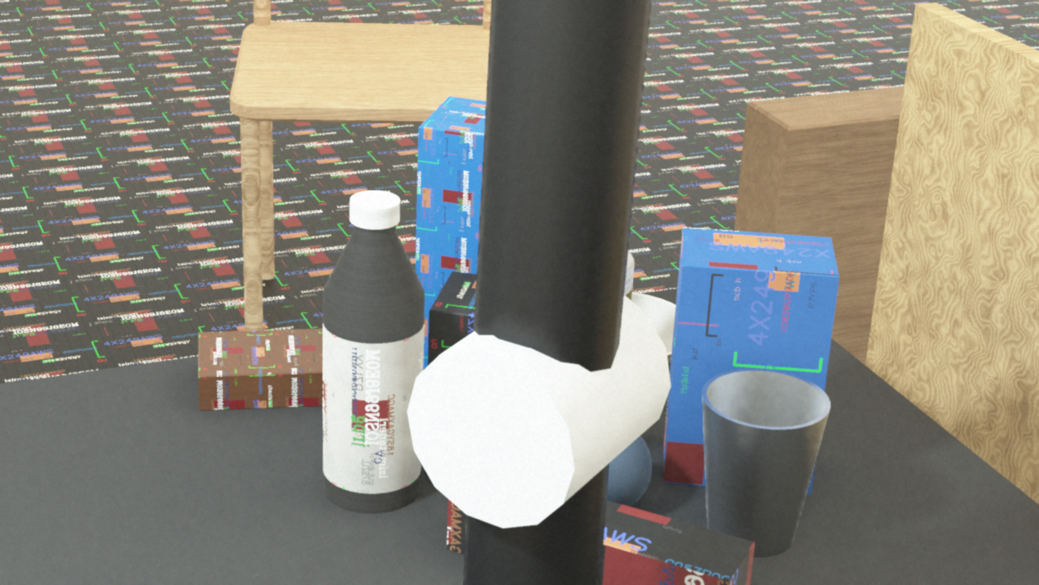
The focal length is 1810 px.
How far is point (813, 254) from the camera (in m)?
1.15
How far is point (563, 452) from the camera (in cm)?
83.6
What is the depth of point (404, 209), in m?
3.50
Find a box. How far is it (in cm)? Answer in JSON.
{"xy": [743, 324], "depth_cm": 114.4}
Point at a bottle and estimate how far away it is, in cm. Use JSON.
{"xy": [371, 364], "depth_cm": 110.2}
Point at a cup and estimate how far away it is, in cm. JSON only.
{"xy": [758, 457], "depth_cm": 108.1}
